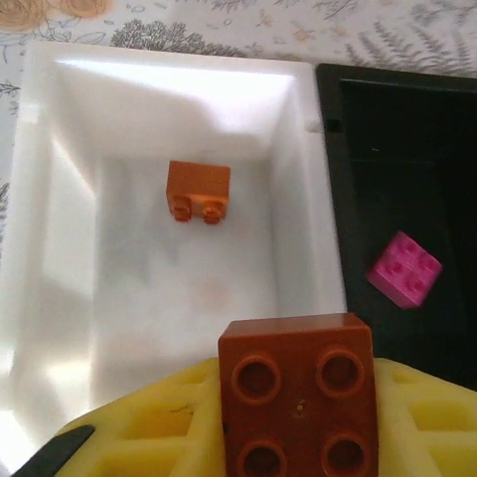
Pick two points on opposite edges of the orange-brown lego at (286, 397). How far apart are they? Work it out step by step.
True size ≈ 3.0 cm
Endpoints: (220, 401), (375, 394)
Size in the image = sqrt((375 - 220)^2 + (401 - 394)^2) = 155 px
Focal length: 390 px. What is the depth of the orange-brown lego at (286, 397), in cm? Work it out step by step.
Distance from the camera = focal length * true size / size in the image = 390 * 3.0 / 155 = 7.5 cm
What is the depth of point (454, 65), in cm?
31.5
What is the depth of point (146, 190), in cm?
22.4
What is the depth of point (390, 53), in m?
0.30
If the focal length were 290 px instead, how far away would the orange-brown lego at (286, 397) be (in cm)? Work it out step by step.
Distance from the camera = focal length * true size / size in the image = 290 * 3.0 / 155 = 5.6 cm
